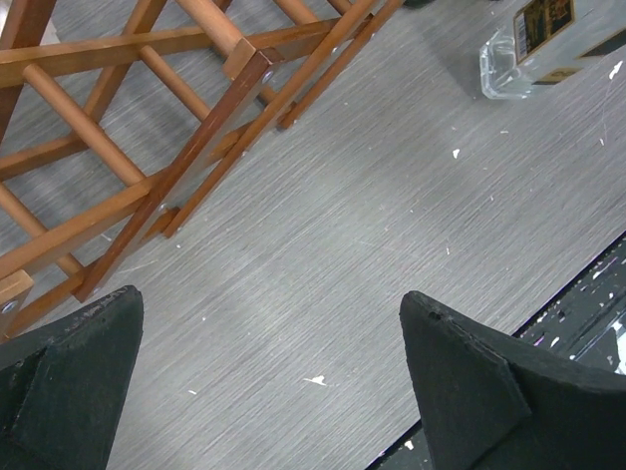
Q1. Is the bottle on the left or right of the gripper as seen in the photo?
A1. Right.

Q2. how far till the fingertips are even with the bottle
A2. About 278 mm.

